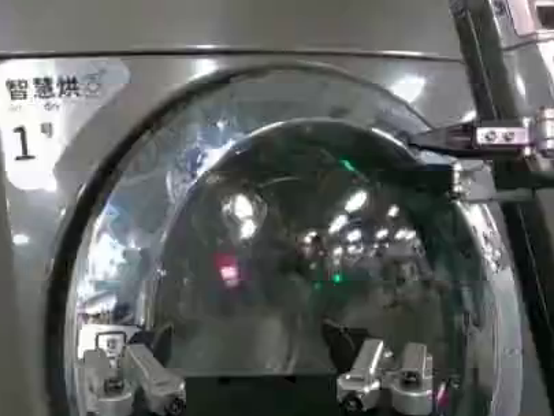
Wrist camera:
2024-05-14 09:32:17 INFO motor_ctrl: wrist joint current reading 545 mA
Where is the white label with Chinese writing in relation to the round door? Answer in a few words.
To the left of it
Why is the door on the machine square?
The door isn't square; it is round.
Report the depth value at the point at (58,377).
The point at (58,377) sits about 37.0 cm away.
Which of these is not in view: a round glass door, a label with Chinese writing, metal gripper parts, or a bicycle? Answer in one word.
Bicycle
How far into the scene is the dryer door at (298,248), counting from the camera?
Around 48.9 cm.
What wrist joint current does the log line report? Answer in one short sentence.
The log reports a wrist joint current of 545 mA.
